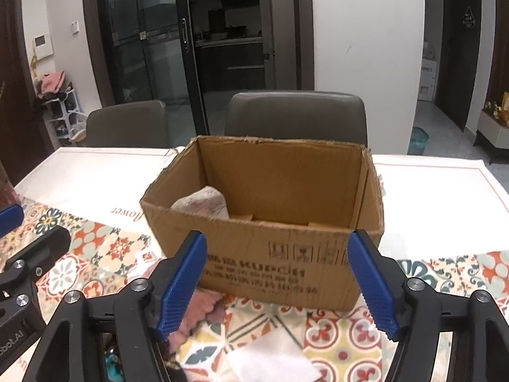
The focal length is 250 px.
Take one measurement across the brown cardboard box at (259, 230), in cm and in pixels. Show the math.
Real size ≈ 19.9 cm
Edge pixels: (254, 299), (268, 139)
Apparent size = √((268 - 254)² + (299 - 139)²) = 161 px
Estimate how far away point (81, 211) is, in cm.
43.6
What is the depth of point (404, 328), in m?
0.057
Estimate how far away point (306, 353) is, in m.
0.224
